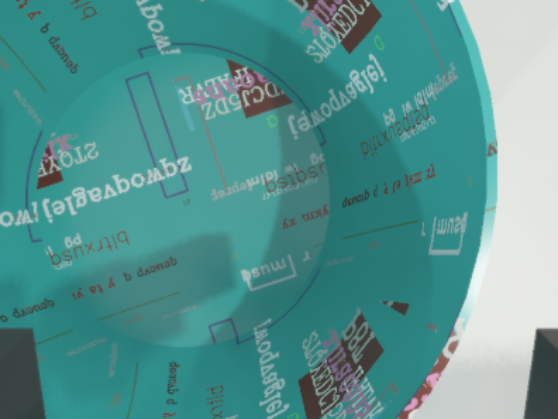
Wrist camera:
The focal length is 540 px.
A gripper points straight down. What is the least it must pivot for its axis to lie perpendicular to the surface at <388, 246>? 74°
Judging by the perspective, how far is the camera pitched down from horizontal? 88°
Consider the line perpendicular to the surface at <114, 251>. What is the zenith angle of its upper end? 0°
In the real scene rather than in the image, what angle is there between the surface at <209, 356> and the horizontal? 63°
